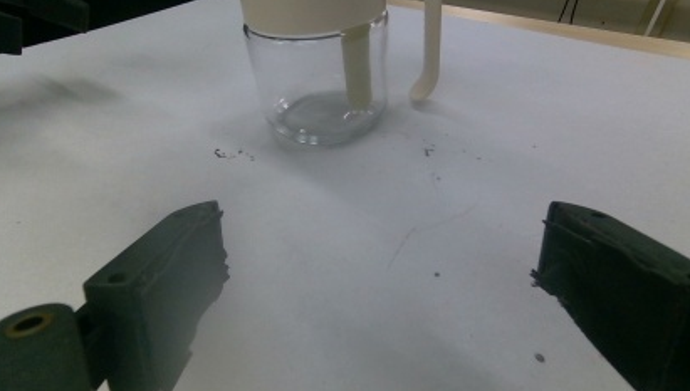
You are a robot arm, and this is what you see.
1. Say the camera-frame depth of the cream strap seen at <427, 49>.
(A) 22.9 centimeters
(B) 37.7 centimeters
(A)
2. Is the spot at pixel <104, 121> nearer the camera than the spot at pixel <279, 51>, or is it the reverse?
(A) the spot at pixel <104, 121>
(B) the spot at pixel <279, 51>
(B)
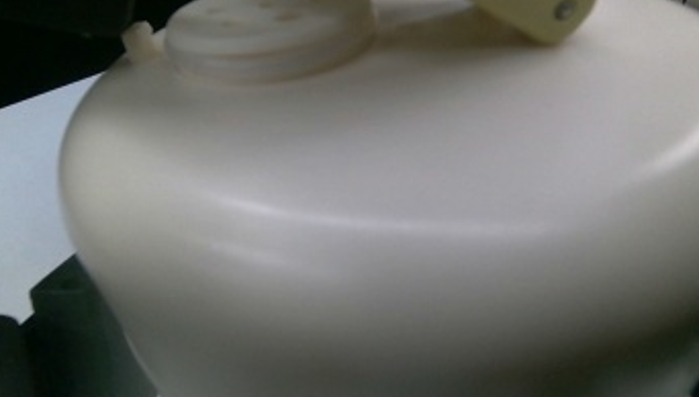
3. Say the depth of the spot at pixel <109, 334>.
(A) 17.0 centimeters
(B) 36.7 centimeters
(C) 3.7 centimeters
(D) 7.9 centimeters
(D)
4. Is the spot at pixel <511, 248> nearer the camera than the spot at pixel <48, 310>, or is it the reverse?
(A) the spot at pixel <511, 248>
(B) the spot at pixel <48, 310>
(A)
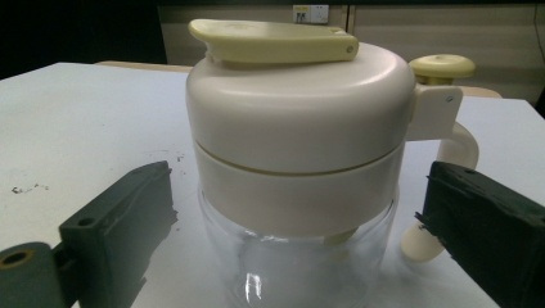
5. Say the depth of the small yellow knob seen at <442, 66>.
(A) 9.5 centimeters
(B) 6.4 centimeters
(A)
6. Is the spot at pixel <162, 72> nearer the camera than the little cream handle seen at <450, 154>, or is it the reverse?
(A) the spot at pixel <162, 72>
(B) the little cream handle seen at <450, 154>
(B)
